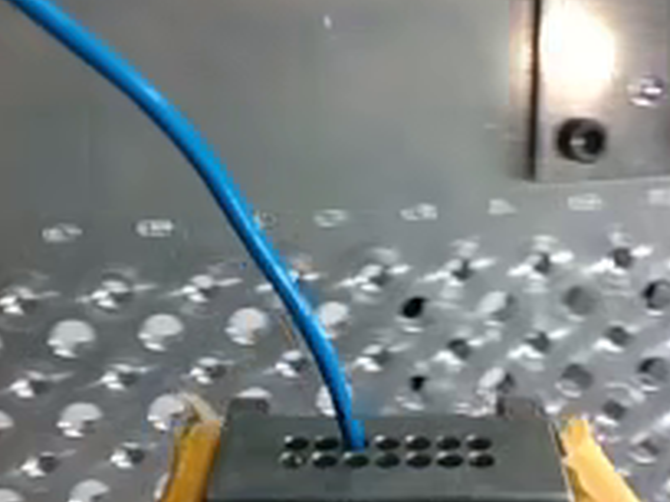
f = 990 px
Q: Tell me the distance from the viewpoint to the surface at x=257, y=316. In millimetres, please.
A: It's roughly 230 mm from the lens.
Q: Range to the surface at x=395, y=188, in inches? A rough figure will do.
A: It's roughly 9 in from the lens.
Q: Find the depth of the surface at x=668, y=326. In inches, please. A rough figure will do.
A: Depth: 10 in.
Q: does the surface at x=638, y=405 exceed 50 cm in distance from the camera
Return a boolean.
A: false
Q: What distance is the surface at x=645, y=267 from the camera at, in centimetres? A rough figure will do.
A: That's 24 cm.
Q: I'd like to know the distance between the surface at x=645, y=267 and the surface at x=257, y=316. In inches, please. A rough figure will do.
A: roughly 4 in
